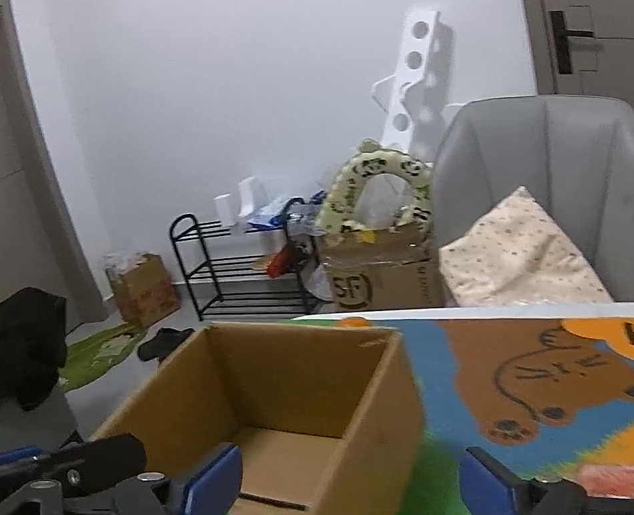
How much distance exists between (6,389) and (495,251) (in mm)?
1412

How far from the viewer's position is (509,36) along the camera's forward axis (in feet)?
5.215

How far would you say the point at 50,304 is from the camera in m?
1.491

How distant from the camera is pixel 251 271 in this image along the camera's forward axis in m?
2.324

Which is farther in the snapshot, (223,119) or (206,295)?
(206,295)

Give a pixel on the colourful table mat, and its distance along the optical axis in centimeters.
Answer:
(631,400), 32.3 centimeters

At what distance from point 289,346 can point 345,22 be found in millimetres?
1752

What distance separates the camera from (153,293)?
2533mm

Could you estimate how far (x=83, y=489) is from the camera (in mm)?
150

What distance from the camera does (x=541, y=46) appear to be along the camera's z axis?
1.548m

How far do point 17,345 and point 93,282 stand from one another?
142.8cm

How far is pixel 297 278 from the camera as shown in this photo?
2128 mm

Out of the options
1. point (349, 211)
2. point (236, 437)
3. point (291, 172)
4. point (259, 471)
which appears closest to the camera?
point (259, 471)

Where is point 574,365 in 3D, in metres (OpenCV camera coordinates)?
(0.221, 0.087, 0.384)

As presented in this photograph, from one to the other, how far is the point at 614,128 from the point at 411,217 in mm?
908

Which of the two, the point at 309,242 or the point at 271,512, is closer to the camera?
the point at 271,512

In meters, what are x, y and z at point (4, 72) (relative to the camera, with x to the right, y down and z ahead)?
(-1.711, -1.085, 2.238)

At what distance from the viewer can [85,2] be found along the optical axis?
2.173 meters
